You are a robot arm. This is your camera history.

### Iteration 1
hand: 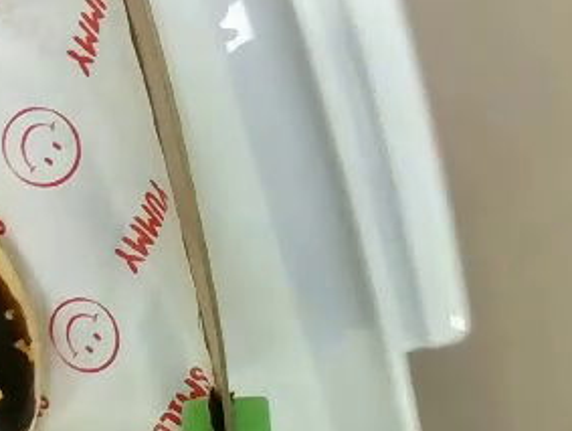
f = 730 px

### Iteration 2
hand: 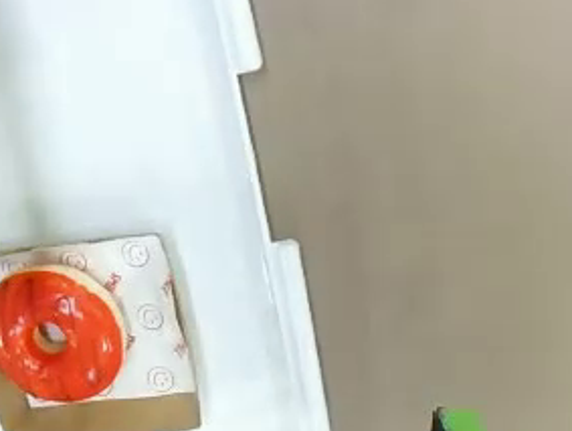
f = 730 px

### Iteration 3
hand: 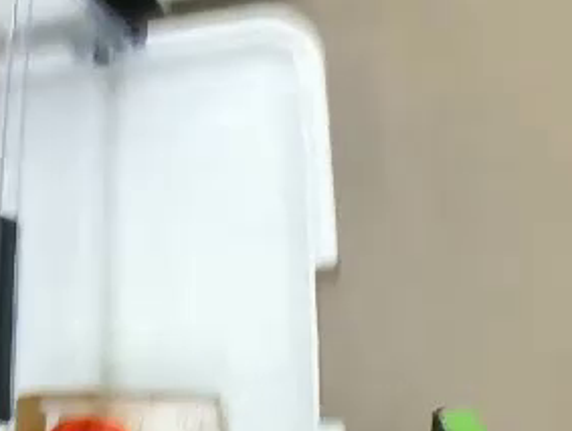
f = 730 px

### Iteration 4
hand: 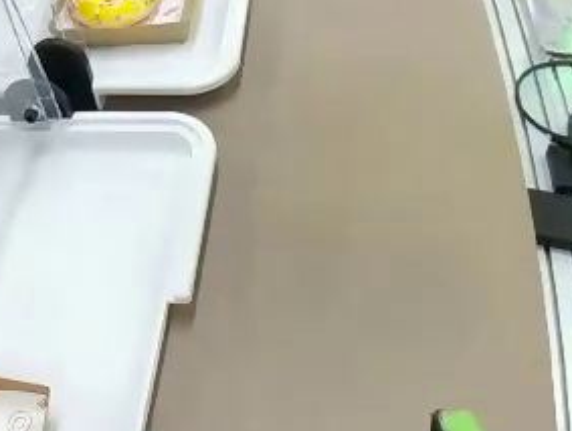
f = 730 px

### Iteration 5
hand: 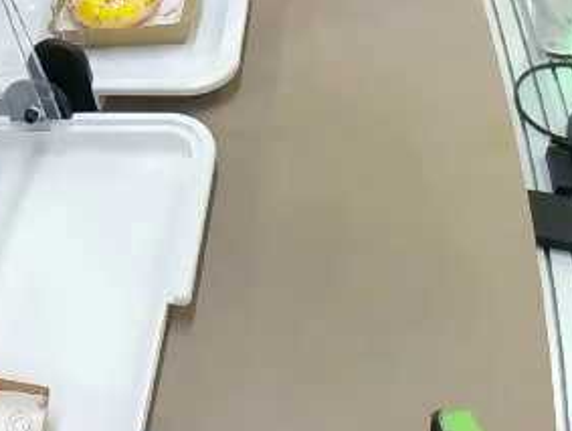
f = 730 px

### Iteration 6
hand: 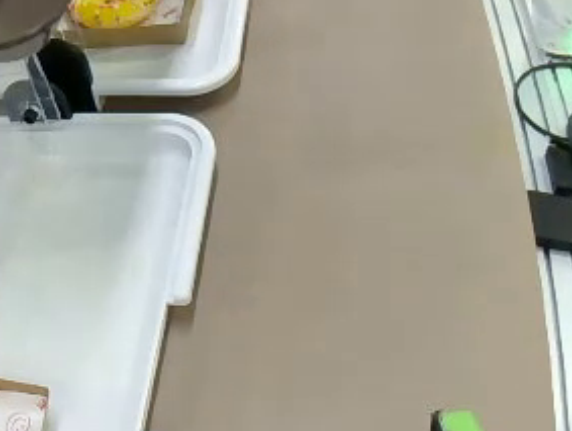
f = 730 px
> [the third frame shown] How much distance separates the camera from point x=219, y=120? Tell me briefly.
Point x=219, y=120 lies at roughly 51.1 centimetres from the camera.
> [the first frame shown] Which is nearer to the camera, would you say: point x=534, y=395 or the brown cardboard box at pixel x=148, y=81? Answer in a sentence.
Point x=534, y=395 and the brown cardboard box at pixel x=148, y=81 differ in depth, and the closer of them is the brown cardboard box at pixel x=148, y=81.
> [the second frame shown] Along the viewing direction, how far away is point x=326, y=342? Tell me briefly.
Measured from the camera, point x=326, y=342 is 45.0 centimetres away.
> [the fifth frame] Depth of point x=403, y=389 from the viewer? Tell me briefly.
Along the camera's viewing axis, point x=403, y=389 is 49.0 centimetres out.
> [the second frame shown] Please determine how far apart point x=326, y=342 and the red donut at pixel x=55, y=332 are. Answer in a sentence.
The direct distance between point x=326, y=342 and the red donut at pixel x=55, y=332 works out to 16.5 centimetres.
